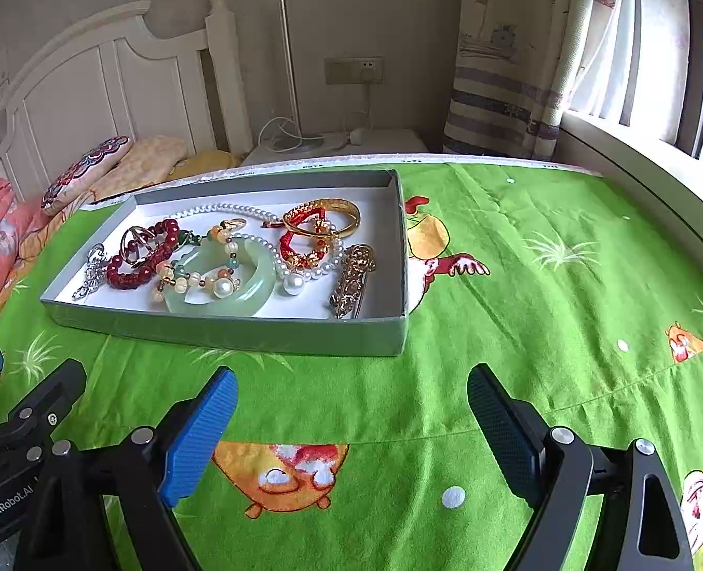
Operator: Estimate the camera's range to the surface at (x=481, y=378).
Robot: About 9.9 cm from the camera.
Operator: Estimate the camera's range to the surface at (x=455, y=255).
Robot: About 22.4 cm from the camera.
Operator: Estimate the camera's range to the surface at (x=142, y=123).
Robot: About 83.9 cm from the camera.
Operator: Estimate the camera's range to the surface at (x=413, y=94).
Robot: About 86.7 cm from the camera.
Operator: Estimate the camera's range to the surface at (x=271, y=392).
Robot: About 15.4 cm from the camera.
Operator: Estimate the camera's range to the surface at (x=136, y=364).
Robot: About 16.7 cm from the camera.
